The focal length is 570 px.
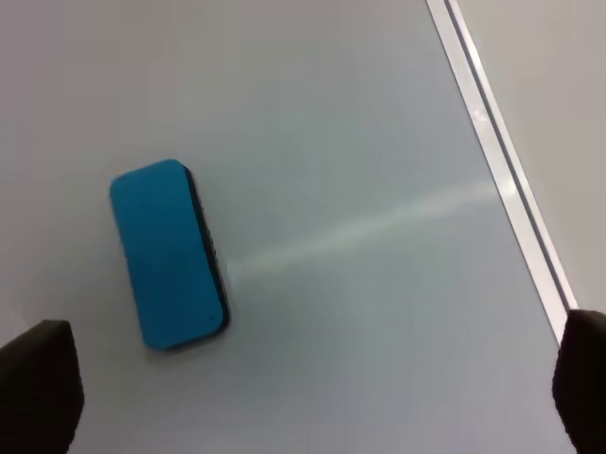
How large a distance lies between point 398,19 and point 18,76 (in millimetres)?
295

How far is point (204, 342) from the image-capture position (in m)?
0.359

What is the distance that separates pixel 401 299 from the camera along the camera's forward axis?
1.116ft

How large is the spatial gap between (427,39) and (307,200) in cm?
13.6

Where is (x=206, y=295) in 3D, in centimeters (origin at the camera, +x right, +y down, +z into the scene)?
(-5.8, 4.0, 35.4)

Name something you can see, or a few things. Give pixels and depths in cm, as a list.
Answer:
- eraser (169, 253): 36.8 cm

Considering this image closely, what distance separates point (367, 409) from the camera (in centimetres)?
32.7

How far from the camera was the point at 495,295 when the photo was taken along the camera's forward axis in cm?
32.9

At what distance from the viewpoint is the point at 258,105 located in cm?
39.9

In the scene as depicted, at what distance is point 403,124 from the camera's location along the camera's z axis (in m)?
0.371

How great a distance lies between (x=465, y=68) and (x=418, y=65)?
3.0 centimetres

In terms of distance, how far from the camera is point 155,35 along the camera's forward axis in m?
0.436

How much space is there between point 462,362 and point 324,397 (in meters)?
0.082

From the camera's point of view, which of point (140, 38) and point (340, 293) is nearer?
point (340, 293)

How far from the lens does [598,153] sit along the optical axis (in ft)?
1.111

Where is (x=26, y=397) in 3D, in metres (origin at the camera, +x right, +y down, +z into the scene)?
(-0.047, 0.028, 0.098)
